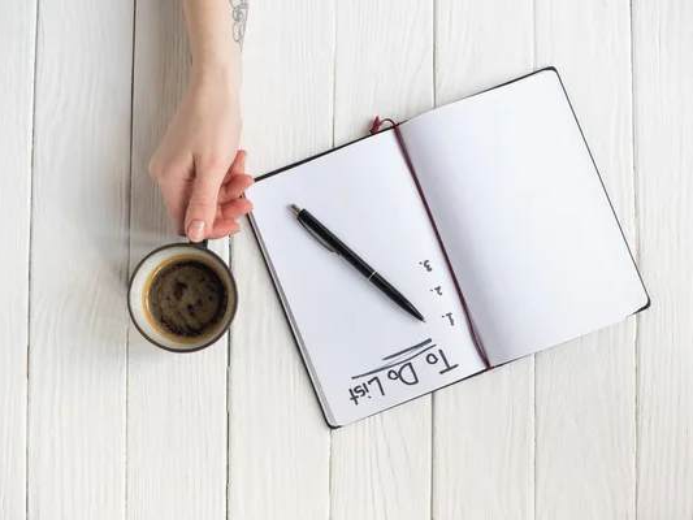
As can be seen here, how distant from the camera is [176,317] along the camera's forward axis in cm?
72

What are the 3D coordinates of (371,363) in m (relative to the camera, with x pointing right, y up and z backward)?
(0.03, -0.12, -0.76)

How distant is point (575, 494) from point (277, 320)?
0.40 meters

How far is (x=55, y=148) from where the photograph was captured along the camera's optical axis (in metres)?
0.77

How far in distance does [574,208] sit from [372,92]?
0.27 metres

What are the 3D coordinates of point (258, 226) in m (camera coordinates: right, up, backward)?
(-0.10, 0.04, -0.76)

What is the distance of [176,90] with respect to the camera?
773 millimetres

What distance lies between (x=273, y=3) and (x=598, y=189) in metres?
0.43

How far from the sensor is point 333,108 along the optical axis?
0.79 metres

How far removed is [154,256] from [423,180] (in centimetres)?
30

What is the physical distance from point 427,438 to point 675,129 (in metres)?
0.47

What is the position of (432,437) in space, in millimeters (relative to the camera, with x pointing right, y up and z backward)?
(98, -203, -777)

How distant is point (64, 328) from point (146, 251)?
125 millimetres

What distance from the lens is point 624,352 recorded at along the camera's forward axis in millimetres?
796

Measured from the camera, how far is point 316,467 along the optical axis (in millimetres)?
769

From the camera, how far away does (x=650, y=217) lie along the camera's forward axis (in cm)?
80

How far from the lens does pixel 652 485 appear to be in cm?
79

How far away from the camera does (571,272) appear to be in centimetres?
77
